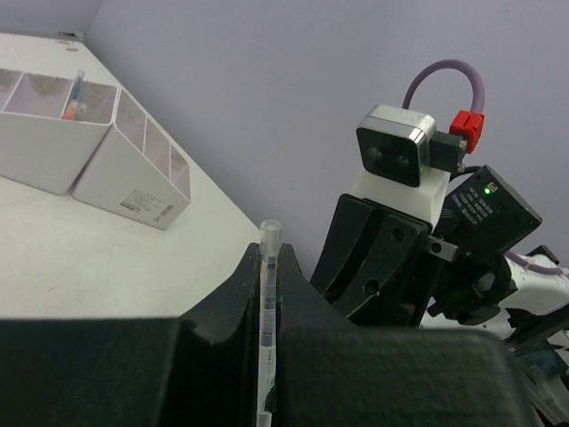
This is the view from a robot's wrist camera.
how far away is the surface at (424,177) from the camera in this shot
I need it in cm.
Roughly 22.6 centimetres from the viewpoint.
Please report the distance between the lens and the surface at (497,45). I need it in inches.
About 23.2 inches from the camera.
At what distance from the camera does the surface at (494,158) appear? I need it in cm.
Around 63.7 centimetres.
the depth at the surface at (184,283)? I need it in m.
0.543 metres.
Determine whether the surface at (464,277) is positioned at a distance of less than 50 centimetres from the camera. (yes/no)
Yes.
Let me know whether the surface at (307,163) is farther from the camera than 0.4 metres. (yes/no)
Yes.
